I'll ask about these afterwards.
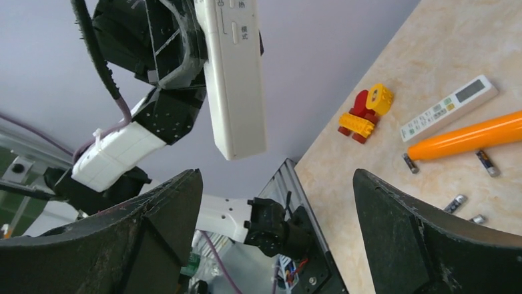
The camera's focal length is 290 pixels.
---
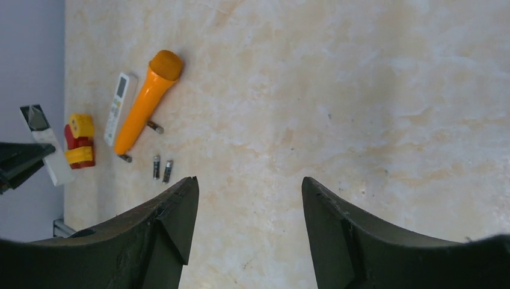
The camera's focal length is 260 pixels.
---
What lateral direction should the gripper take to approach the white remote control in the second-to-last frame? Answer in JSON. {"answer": "right"}
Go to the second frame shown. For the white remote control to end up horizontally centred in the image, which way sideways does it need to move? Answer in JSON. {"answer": "right"}
